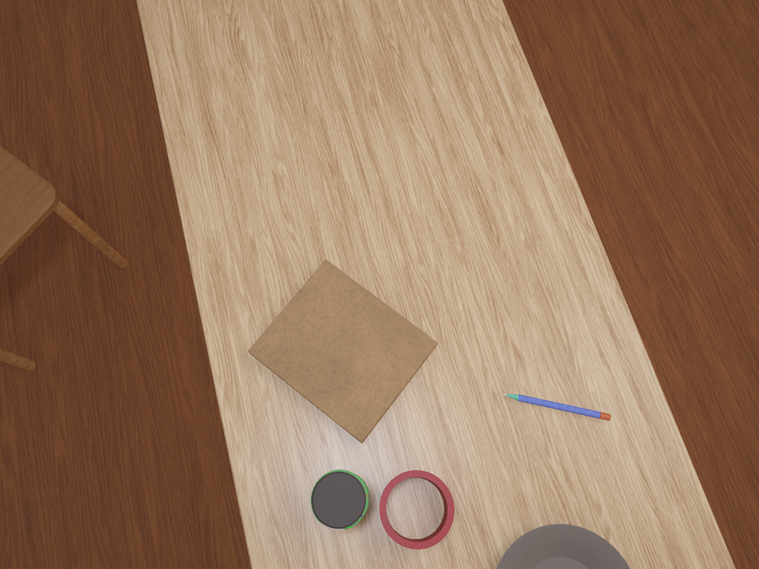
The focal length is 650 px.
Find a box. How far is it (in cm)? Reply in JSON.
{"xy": [343, 350], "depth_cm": 88.1}
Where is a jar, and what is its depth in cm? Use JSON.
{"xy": [340, 499], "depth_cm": 71.6}
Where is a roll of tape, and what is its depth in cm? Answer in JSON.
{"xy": [441, 527], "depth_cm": 80.0}
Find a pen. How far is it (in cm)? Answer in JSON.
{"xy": [560, 406], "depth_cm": 87.0}
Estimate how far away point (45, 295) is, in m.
1.890
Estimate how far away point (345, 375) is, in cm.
87.1
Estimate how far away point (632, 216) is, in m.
1.962
